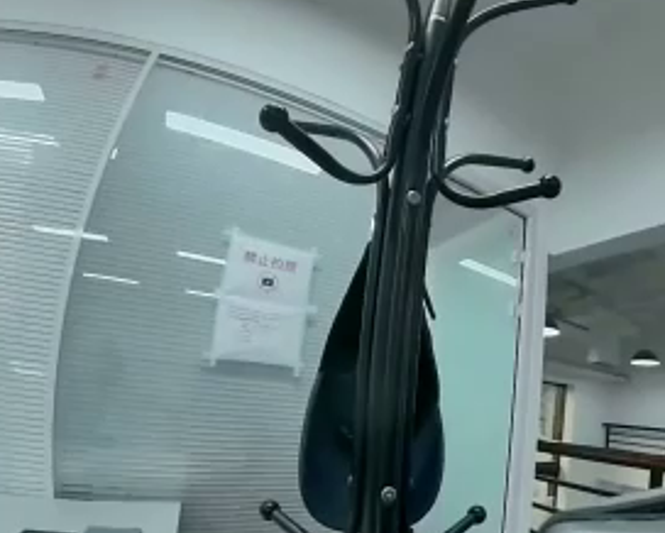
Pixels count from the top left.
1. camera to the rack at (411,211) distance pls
Approximately 32 centimetres.
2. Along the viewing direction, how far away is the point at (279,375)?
Approximately 142 centimetres.
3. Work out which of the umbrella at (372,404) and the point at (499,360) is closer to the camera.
The umbrella at (372,404).
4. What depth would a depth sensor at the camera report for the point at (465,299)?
Approximately 200 centimetres.
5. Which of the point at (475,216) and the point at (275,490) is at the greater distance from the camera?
The point at (475,216).
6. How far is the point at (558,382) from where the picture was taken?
Approximately 419 centimetres.
